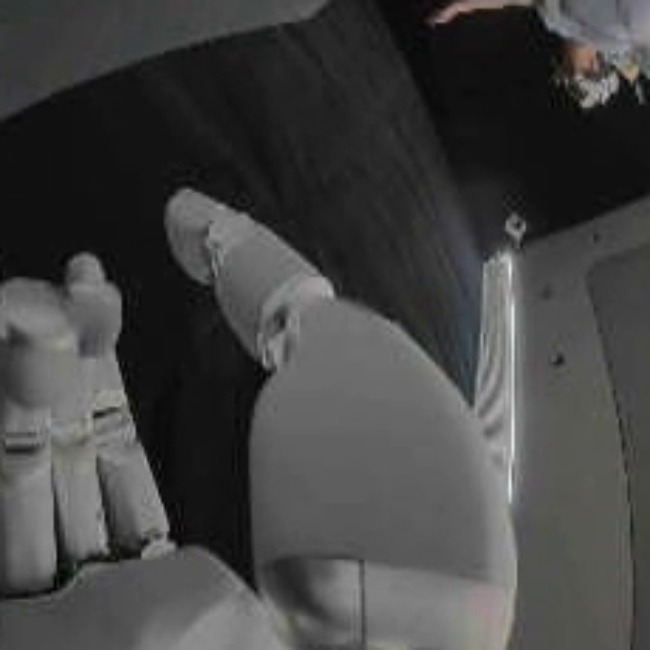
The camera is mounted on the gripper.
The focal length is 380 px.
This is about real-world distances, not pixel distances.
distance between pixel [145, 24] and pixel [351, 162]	1.29 meters
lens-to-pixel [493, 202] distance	3.52 meters
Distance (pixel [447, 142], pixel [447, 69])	0.50 meters
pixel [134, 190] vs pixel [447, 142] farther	pixel [447, 142]
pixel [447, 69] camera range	3.05 meters
